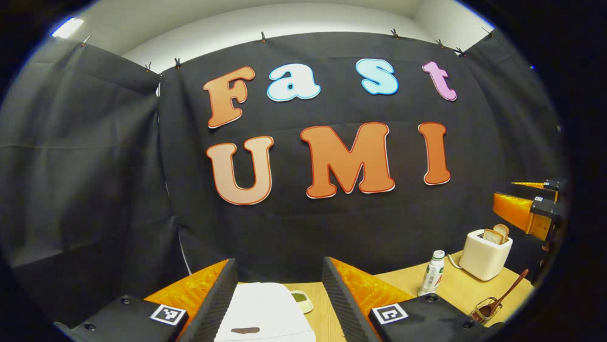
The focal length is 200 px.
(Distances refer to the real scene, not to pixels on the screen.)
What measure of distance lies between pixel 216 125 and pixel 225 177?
295mm

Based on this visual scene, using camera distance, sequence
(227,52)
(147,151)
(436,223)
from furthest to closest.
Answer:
1. (227,52)
2. (147,151)
3. (436,223)

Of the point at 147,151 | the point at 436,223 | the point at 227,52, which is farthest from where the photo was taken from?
the point at 227,52

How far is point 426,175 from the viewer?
0.673 meters

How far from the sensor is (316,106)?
77.2 cm

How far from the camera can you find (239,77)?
839mm

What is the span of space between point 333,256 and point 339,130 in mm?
577

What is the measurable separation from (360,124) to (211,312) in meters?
0.782

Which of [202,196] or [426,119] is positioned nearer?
[426,119]

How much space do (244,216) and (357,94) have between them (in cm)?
77.3

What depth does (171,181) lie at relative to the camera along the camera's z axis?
34.05 inches

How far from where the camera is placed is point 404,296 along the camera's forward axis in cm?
7.8

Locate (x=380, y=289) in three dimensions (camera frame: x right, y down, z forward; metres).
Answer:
(0.050, 0.078, 0.090)

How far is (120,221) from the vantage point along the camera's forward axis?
49.4 cm

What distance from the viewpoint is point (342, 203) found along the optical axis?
741 mm

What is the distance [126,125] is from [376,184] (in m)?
1.142

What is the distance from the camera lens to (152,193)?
0.726m

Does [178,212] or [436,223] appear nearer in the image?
[436,223]

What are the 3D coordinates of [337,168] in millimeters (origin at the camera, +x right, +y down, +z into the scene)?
(134, -10, 747)

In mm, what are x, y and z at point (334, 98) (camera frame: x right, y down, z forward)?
(139, -345, 761)

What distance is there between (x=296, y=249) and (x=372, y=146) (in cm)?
56.8

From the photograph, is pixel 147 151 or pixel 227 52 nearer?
pixel 147 151

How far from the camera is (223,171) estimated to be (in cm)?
84.0
